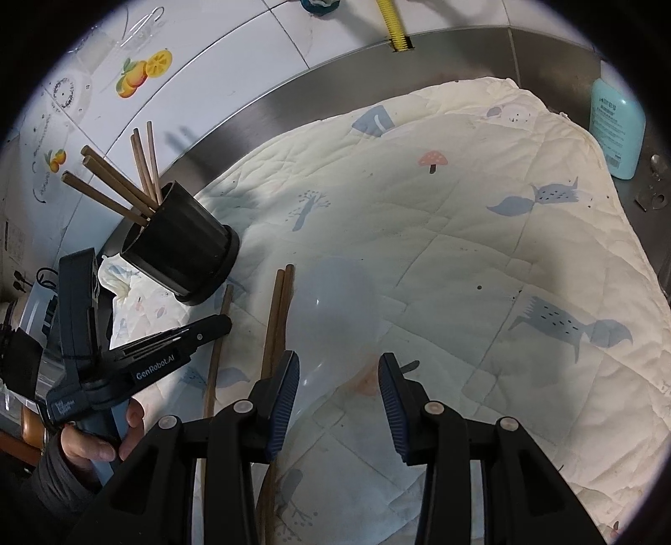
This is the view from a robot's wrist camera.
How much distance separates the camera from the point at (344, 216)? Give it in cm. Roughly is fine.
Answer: It's 23 centimeters away.
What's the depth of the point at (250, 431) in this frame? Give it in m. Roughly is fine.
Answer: Somewhere near 0.07 meters.
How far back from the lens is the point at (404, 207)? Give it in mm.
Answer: I'd say 205 millimeters.
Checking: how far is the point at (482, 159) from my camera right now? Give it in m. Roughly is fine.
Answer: About 0.19 meters.
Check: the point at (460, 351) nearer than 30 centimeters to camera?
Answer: yep
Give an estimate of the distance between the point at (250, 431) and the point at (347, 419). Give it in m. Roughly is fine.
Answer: I get 0.09 meters.
